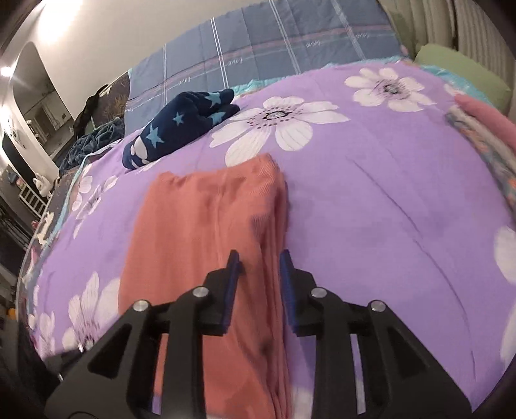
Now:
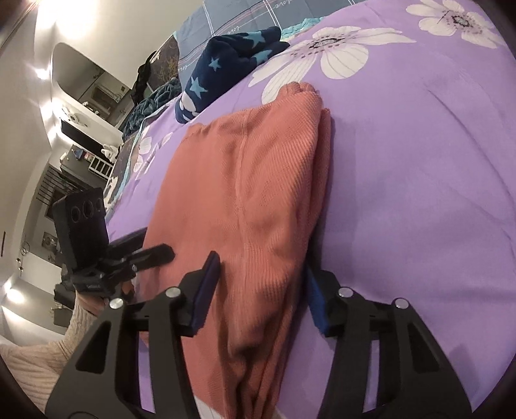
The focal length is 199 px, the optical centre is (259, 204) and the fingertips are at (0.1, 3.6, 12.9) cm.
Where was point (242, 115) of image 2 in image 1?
[218, 175]
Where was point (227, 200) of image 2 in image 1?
[205, 249]
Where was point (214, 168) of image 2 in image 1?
[192, 218]
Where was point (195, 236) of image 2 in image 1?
[174, 278]
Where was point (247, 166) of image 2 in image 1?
[222, 220]
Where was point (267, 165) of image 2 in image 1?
[240, 220]
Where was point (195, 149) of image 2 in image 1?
[168, 198]
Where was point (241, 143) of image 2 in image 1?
[217, 198]
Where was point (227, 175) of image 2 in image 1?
[204, 226]
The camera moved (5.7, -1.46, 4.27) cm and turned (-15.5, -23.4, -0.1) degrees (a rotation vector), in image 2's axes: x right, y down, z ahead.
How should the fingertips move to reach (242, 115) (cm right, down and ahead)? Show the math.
Same point in image 1: (218, 175)
Lens distortion: small
With the camera's turn undone = (218, 175) rotated by (15.5, 23.4, 0.1) degrees = (301, 115)
Disparity in x = 301 − 242 = 59 px
Pixels from centre = 301 − 259 = 42 px
Depth = (focal length × move right − pixels from centre × move ahead) / disparity = (199 × 5.7 − 42 × 4.27) / 59 = (1134.3 − 179.34) / 59 = 954.96 / 59 = 16.2 cm
Right of the camera ≈ -1.5 cm
Down from the camera ≈ -7.8 cm
From the fingertips = (right, down, depth) − fingertips = (-1.5, -7.8, 16.2) − (0.1, 3.6, 12.9) = (-1.6, -11.4, 3.3) cm
Would closing now pinch that exact spot? no
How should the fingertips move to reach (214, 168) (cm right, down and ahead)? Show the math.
Same point in image 1: (192, 218)
Lens distortion: small
With the camera's turn undone = (192, 218) rotated by (15.5, 23.4, 0.1) degrees = (276, 163)
Disparity in x = 276 − 214 = 62 px
Pixels from centre = 276 − 259 = 17 px
Depth = (focal length × move right − pixels from centre × move ahead) / disparity = (199 × 5.7 − 17 × 4.27) / 62 = (1134.3 − 72.59) / 62 = 1061.71 / 62 = 17.1 cm
Right of the camera ≈ -4.0 cm
Down from the camera ≈ -3.2 cm
From the fingertips = (right, down, depth) − fingertips = (-4.0, -3.2, 17.1) − (0.1, 3.6, 12.9) = (-4.1, -6.8, 4.2) cm
Would closing now pinch that exact spot? no
